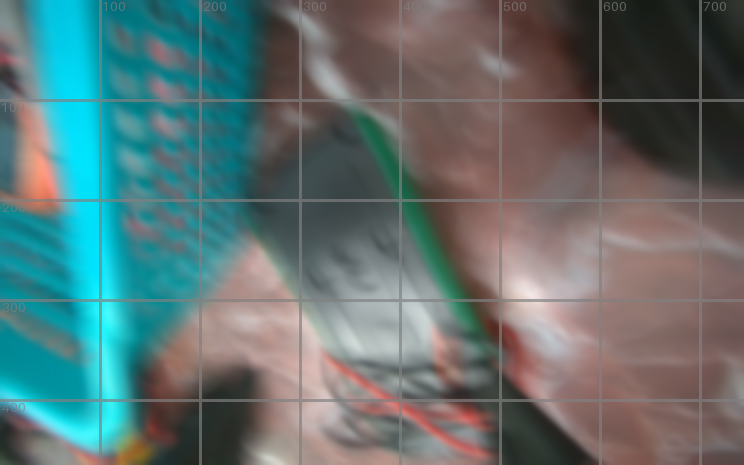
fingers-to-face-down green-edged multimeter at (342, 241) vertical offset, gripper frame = 0.9 inches up
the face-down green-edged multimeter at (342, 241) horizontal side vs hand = left
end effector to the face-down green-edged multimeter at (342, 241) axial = 2.1 inches
